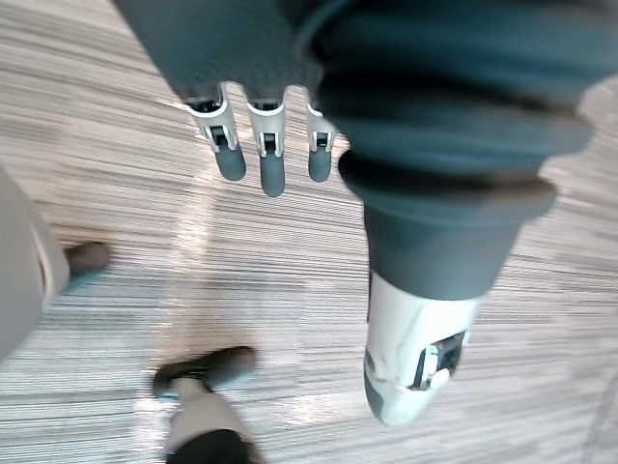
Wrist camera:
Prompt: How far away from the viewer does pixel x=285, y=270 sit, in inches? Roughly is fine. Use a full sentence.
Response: The distance between the lens and pixel x=285, y=270 is 24 inches.

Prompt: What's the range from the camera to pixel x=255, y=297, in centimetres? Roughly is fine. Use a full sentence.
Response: In camera coordinates, pixel x=255, y=297 has a depth of 59 centimetres.

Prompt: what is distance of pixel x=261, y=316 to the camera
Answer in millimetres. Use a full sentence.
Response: The depth of pixel x=261, y=316 is 590 millimetres.

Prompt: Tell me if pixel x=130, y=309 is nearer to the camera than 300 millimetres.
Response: no

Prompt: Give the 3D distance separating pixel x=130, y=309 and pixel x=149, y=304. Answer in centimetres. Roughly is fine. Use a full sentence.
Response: Between pixel x=130, y=309 and pixel x=149, y=304, the distance is 3 centimetres.

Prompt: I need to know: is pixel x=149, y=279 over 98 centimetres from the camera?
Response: no

